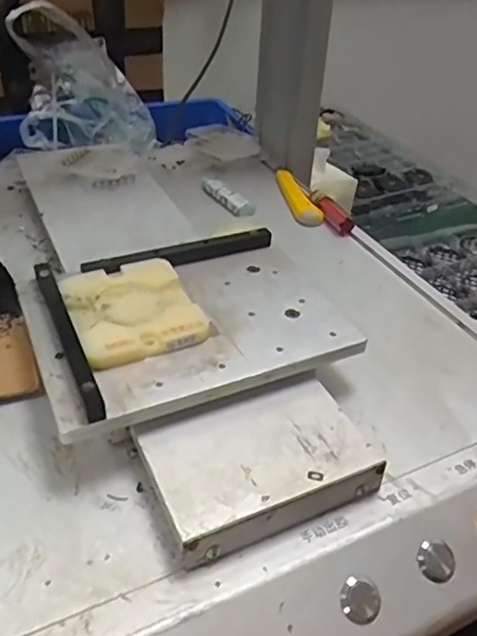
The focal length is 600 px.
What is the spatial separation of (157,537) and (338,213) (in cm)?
36.7

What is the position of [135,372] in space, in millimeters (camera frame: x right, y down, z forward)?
(-60, 31, 351)

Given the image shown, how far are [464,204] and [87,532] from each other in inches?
32.22

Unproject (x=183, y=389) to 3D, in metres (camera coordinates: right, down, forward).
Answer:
(-0.031, 0.041, 0.342)

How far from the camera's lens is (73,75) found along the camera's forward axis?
2.985 feet

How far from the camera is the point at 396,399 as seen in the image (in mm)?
399

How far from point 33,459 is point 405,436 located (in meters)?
0.224

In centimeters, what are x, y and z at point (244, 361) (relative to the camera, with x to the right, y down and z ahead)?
(0.4, 2.6, 36.1)

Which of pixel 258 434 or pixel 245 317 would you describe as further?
pixel 245 317

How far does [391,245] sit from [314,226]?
0.828ft

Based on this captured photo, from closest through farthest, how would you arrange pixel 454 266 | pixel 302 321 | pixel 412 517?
pixel 412 517, pixel 302 321, pixel 454 266

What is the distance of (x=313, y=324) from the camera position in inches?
15.59

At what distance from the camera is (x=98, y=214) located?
0.544 meters

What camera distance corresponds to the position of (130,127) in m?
0.890

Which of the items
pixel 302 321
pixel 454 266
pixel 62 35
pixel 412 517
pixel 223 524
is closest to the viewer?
pixel 223 524

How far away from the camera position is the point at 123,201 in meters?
0.565

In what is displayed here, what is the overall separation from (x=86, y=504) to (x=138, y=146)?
2.230 feet

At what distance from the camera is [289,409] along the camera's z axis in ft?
1.176

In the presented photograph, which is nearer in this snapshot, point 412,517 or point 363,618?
point 363,618

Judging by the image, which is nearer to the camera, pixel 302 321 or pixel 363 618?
pixel 363 618

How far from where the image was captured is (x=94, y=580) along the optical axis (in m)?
0.294

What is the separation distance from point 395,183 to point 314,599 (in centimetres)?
74.9

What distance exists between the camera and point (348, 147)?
3.472 feet
